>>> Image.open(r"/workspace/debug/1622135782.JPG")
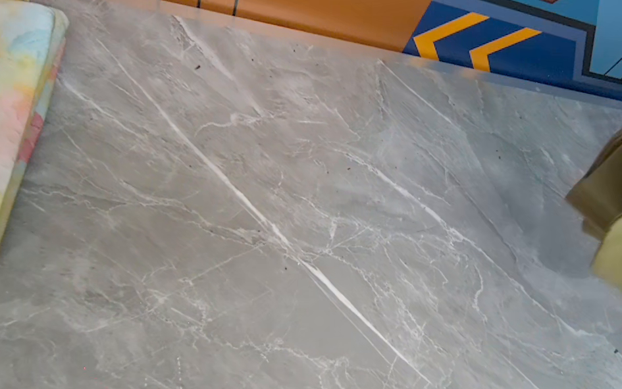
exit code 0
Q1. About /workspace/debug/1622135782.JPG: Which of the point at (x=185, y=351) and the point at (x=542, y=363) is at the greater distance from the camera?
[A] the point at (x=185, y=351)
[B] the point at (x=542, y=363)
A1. B

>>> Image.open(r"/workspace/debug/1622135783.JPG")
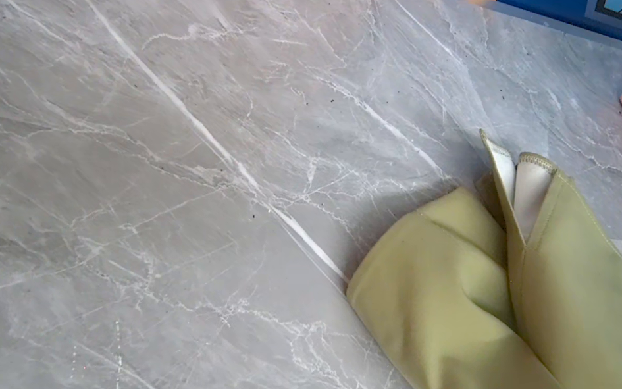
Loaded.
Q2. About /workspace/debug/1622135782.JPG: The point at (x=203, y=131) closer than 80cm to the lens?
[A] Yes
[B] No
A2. A

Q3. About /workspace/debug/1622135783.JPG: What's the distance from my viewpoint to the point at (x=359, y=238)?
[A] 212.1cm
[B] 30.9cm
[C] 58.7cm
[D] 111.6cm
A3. B

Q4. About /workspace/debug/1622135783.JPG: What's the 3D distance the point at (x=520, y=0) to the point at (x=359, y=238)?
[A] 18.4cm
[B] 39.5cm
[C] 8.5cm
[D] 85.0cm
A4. B

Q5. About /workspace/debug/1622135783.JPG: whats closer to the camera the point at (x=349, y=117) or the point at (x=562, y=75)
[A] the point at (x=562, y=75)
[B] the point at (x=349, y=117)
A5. B

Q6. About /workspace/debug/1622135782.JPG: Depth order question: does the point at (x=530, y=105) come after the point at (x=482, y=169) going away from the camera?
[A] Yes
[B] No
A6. A

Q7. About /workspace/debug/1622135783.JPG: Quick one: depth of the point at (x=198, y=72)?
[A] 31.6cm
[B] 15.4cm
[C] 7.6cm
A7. A

